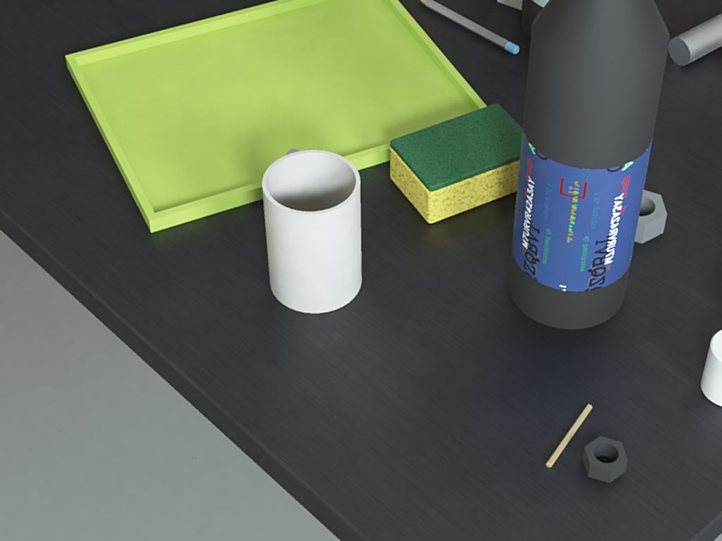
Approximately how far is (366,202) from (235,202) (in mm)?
107

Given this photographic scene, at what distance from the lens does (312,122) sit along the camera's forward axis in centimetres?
119.9

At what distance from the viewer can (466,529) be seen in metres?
0.903

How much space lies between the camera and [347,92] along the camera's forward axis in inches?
48.34

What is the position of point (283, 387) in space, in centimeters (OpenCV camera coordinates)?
(-5.5, 8.3, 99.0)

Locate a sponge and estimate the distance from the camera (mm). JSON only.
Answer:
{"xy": [458, 162], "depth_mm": 1102}

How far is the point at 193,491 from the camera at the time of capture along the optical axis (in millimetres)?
2066

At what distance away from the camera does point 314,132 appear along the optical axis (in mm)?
1189

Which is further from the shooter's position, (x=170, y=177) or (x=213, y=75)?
(x=213, y=75)

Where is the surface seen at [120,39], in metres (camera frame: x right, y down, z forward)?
(-0.223, -0.215, 1.293)

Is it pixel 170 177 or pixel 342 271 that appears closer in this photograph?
pixel 342 271

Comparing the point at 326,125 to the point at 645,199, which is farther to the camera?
the point at 326,125

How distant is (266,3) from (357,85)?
0.143 meters

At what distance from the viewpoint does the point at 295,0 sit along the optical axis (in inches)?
51.73

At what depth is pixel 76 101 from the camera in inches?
48.36

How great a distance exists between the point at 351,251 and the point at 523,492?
21.9cm

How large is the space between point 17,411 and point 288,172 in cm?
128.6

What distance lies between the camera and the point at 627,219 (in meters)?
0.965
